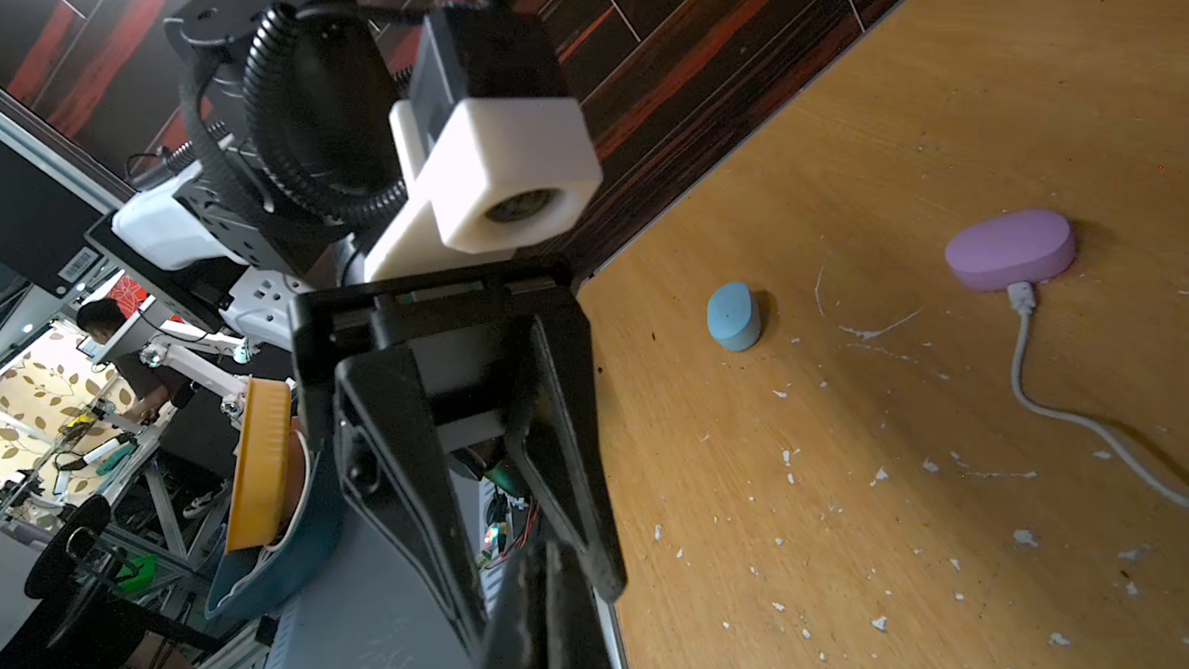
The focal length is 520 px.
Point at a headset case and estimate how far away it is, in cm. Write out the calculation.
Position in the image: (732, 317)
Edge pixels: (727, 283), (741, 352)
Span in pixels = √((741 − 727)² + (352 − 283)²) = 70 px
Real span ≈ 5.9 cm
Depth = focal length × real span ÷ span in pixels = 520 × 5.9 ÷ 70 = 43.8 cm
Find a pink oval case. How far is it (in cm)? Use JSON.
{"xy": [1009, 251], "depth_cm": 31.7}
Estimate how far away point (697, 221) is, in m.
0.606
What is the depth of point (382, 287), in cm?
17.1
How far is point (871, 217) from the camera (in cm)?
43.7
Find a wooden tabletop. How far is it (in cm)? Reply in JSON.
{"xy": [981, 62], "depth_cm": 45.4}
